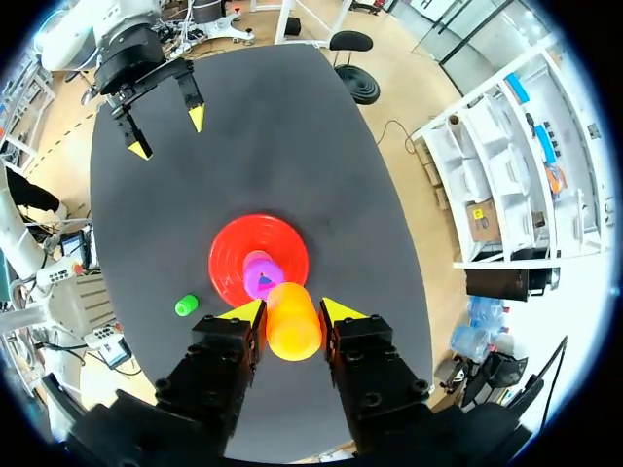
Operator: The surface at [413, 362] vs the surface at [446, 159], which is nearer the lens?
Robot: the surface at [413, 362]
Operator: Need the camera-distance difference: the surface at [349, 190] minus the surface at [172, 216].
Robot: 2.6in
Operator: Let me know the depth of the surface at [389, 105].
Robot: 52.7in
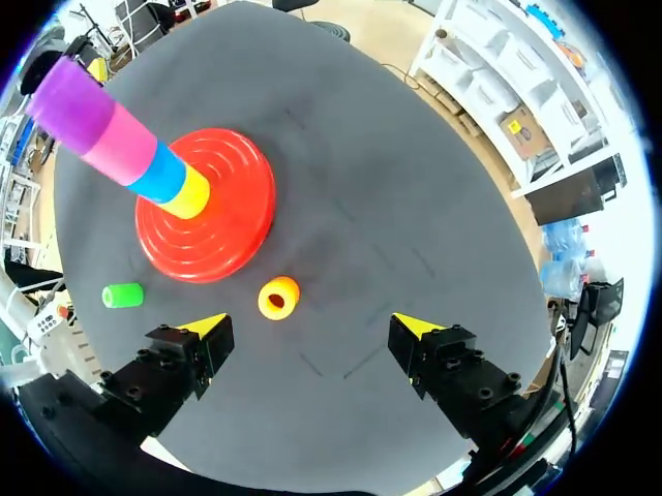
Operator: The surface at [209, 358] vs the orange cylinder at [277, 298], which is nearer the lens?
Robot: the surface at [209, 358]
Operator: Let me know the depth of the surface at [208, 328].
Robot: 3.4in
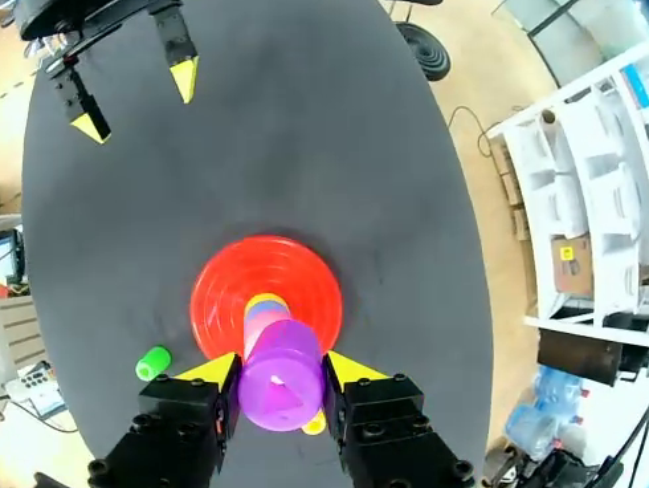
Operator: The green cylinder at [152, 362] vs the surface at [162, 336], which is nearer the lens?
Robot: the green cylinder at [152, 362]
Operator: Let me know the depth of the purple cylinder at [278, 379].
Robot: 3.9in
